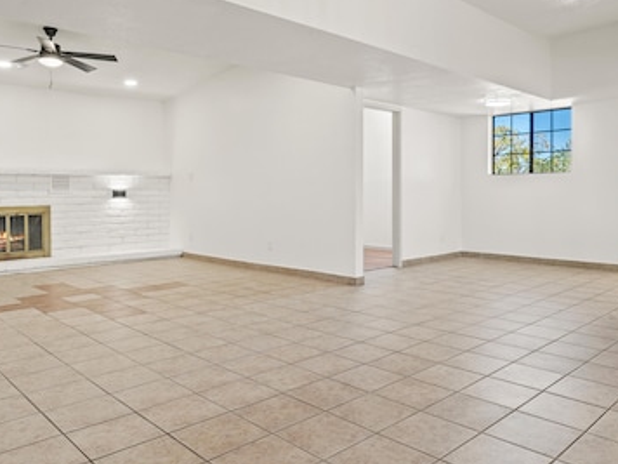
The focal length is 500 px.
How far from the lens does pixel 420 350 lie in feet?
12.4

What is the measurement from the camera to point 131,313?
516cm

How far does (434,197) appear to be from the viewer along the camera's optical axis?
8.07 metres

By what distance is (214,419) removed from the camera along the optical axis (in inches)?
108

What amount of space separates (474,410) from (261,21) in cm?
287

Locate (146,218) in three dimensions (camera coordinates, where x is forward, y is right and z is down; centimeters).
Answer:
(969, -303, -30)

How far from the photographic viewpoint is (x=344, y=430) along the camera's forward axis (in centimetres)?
257

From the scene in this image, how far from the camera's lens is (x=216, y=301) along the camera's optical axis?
222 inches

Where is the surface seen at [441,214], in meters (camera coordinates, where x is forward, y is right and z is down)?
(8.22, 2.20, -0.30)

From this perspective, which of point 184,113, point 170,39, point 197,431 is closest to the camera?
point 197,431

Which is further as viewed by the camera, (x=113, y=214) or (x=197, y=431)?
(x=113, y=214)

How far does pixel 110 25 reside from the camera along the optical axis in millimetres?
3665

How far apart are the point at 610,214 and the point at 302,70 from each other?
4854 millimetres

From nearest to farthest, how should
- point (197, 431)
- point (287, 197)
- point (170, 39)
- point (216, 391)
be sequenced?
point (197, 431), point (216, 391), point (170, 39), point (287, 197)

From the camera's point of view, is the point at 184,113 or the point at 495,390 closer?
the point at 495,390

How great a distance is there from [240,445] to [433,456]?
88cm

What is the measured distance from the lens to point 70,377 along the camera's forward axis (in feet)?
11.2

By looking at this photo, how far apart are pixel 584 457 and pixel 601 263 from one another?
18.4ft

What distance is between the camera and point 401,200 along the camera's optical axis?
7.49m

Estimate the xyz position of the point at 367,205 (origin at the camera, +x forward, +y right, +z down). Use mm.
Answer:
(10506, 1234, -572)

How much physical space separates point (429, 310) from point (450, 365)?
1.57 meters

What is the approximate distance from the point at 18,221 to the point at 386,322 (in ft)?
21.7

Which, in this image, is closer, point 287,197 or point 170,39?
point 170,39
